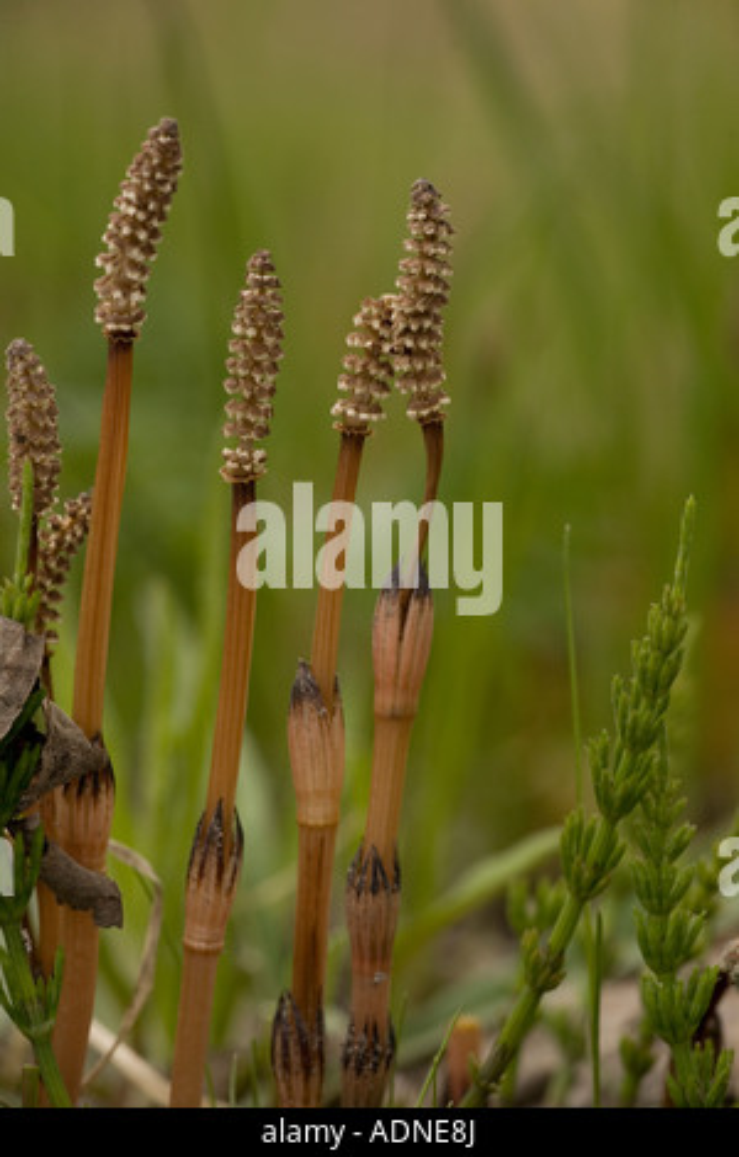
the depth at the horsetail fertile stem located at (x=99, y=555)? Tell me briefly.
Answer:
About 32.9 cm from the camera.
Estimate the real-world distance between point (x=11, y=665) and the horsetail fertile stem located at (x=99, y=555). Tell me briefly.
Answer:
Looks like 2.2 cm.
How far away does point (x=102, y=542) sit from the point where this was shot? Tell me briefly.
Answer:
Depth: 32.9 cm.
Tell me how far it is between point (x=55, y=867) and point (x=663, y=929). Tell me briefly.
Answer:
I'd say 7.8 cm.
Say the depth of point (x=663, y=929). Tell me briefly.
Answer:
Looks like 33.7 cm.
Find the depth of point (x=55, y=867). Tell me briefly.
Answer:
Estimated at 33.0 cm.
Tell me the distance from the viewpoint to point (x=11, y=665). Tell me briefly.
Answer:
Somewhere near 31.4 cm.
